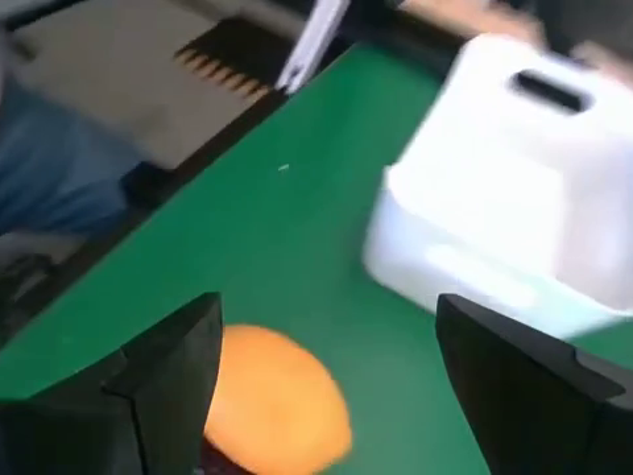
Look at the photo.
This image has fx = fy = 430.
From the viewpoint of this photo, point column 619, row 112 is 306 mm away.
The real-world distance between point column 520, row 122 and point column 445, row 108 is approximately 80 mm.
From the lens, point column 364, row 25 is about 431 mm away.
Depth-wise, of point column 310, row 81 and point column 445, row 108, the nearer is point column 445, row 108.
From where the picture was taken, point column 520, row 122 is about 349 mm away.
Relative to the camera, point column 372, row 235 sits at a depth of 259 mm.
